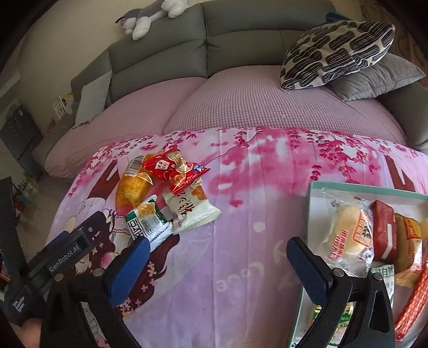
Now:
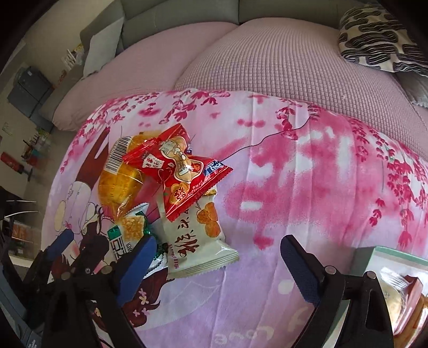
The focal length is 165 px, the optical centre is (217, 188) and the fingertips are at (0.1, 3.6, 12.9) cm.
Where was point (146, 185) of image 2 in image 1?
[155, 186]
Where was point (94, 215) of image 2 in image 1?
[108, 217]
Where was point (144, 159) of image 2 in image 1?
[157, 163]
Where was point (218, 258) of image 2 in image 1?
[208, 214]
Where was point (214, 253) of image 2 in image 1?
[206, 210]
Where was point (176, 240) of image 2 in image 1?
[179, 208]
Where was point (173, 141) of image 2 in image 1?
[174, 152]
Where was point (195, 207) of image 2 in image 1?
[190, 189]
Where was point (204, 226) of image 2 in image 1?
[196, 196]
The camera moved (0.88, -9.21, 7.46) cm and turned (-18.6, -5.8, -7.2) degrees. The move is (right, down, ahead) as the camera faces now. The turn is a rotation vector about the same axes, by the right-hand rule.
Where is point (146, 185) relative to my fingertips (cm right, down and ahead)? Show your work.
Match in image 1: (155, 186)
Lens distortion: small
With the camera's turn undone = (155, 186) rotated by (18.6, 5.8, 7.2) degrees = (174, 124)
Disparity in y = 124 - 185 = -61 px
Pixels from centre = 124 - 188 = -64 px
Depth = (focal length * move down - pixels from centre * move ahead) / disparity = (165 * (-9.21) - (-64) * 7.46) / (-61) = (-1519.65 - (-477.44)) / (-61) = -1042.21 / (-61) = 17.1 cm
Right of the camera ~ -7.7 cm
Down from the camera ~ -0.3 cm
From the fingertips = (right, down, depth) - fingertips = (-7.7, -0.3, 17.1) - (0.1, 3.6, 12.9) = (-7.8, -3.9, 4.2) cm
Between the fingers? no
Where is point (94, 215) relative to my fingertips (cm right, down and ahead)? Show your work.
Match in image 1: (108, 217)
Lens distortion: large, but it mostly cancels out here
With the camera's turn undone = (108, 217) rotated by (18.6, 5.8, 7.2) degrees = (130, 151)
Disparity in y = 151 - 215 = -64 px
Pixels from centre = 151 - 188 = -37 px
Depth = (focal length * move down - pixels from centre * move ahead) / disparity = (165 * (-9.21) - (-37) * 7.46) / (-64) = (-1519.65 - (-276.02)) / (-64) = -1243.63 / (-64) = 19.4 cm
Right of the camera ~ -18.4 cm
Down from the camera ~ 3.9 cm
From the fingertips = (right, down, depth) - fingertips = (-18.4, 3.9, 19.4) - (0.1, 3.6, 12.9) = (-18.5, 0.3, 6.5) cm
Between the fingers? no
